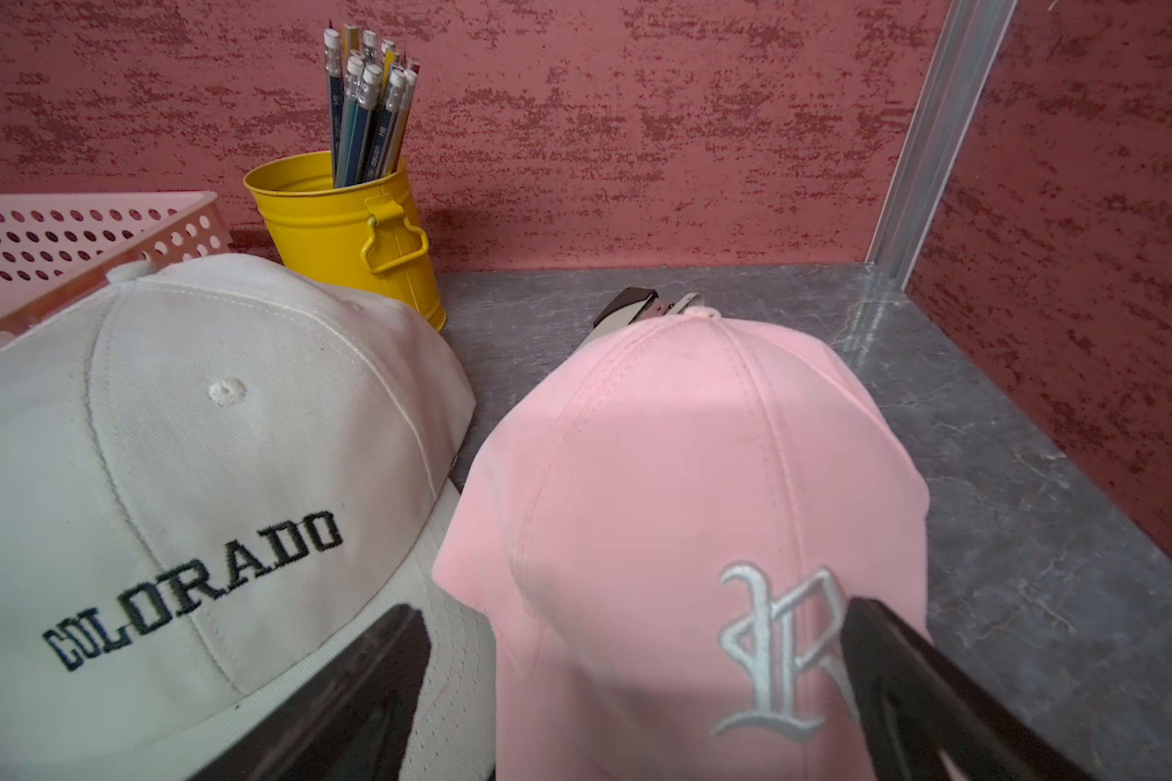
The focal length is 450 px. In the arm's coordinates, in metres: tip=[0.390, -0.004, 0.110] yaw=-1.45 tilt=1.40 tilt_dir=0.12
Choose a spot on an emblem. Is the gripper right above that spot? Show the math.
Emblem: pixel (778, 647)
Where the gripper would land: (633, 704)
Error right in the picture ≈ 0.036 m
Error up in the picture ≈ 0.006 m
Picture right, in the arm's axes = (cos(yaw), sin(yaw)) = (cos(-1.45), sin(-1.45)) = (0.121, -0.993)
Picture up, in the arm's axes = (-sin(yaw), cos(yaw)) = (0.993, 0.121)
Move = error right × picture right + error up × picture up = 0.036 × (0.121, -0.993) + 0.006 × (0.993, 0.121) = (0.010, -0.035) m
Target = tip + move = (0.390, -0.004) + (0.010, -0.035) = (0.400, -0.039) m
Distance to move = √(0.010² + (-0.035)²) = 0.036 m
Lined up (within 0.02 m)? 0.036 ≥ 0.02, so no
